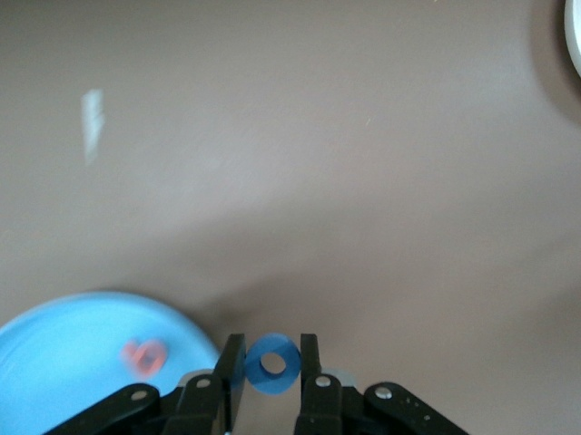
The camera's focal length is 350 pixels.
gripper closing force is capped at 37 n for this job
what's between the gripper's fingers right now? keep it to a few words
a blue ring
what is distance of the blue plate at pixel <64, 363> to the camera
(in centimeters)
about 27.4 cm
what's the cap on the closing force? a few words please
37 n
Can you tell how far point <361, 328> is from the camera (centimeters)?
about 32.4 cm
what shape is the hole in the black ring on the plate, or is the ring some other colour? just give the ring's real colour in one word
pink
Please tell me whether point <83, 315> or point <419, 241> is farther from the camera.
point <419, 241>
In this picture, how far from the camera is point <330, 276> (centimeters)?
about 31.7 cm
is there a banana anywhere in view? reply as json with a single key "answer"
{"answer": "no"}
